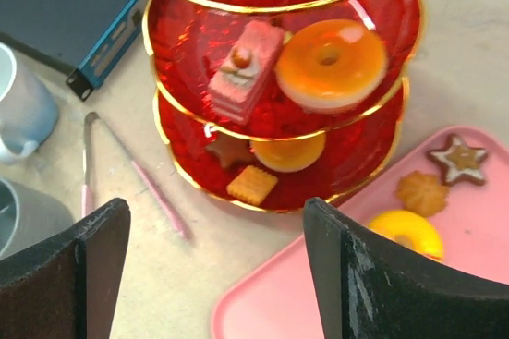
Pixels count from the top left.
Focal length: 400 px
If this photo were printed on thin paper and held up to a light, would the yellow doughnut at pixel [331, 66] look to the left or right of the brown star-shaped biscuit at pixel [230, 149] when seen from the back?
Left.

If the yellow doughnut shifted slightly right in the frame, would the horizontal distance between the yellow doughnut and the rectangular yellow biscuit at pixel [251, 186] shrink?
No.

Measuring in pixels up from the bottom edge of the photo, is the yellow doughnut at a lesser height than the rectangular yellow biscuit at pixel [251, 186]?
No.

